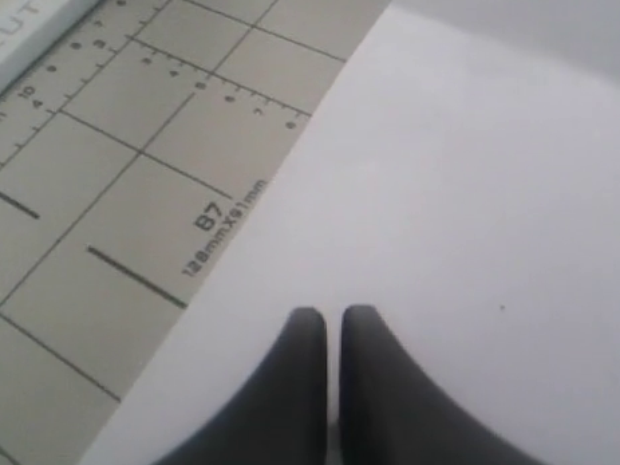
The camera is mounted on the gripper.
Q1. Of point (348, 316) and point (301, 216), which has the smaller depth?
a: point (301, 216) b: point (348, 316)
A1. b

Q2. From where this photo was taken, how far away is point (38, 448)?
a: 0.09m b: 0.13m
A2. b

Q3. Report the point-to-point distance between point (38, 448) and point (146, 215).
a: 0.09m b: 0.06m c: 0.02m d: 0.03m
A3. b

Q4. Am I right that point (569, 357) is closer to the camera than point (484, 182), or not?
a: No b: Yes
A4. b

Q5. How far does point (156, 264) lie from the point of view of this shot?
a: 0.24m b: 0.10m c: 0.15m
A5. c

Q6. Could you check if point (146, 215) is closer to the camera than 0.07m?
a: Yes b: No
A6. b

